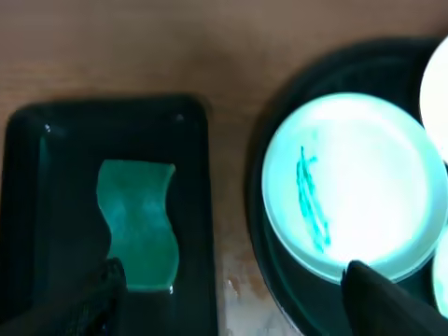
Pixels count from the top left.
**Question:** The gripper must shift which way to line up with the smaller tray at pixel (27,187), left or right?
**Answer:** Left.

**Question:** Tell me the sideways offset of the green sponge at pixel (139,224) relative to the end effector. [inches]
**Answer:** Left 3.4 inches.

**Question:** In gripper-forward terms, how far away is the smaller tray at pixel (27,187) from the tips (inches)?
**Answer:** About 7.4 inches.

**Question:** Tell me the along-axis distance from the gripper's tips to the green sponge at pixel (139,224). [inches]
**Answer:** About 6.1 inches.

